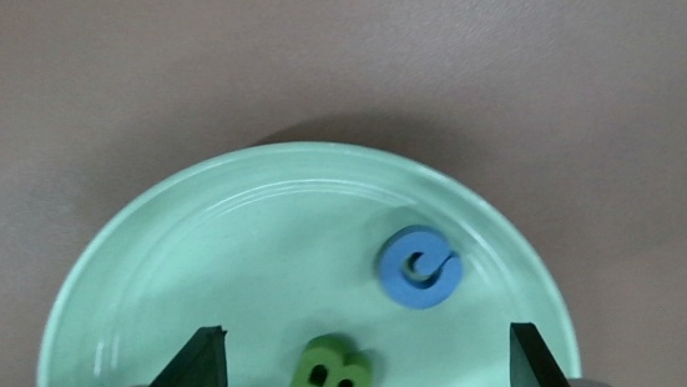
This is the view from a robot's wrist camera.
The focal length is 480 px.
How close are the fingertips to the green plate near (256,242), distance-wise? Roughly is fine. Say it as you would aloud.
Answer: six centimetres
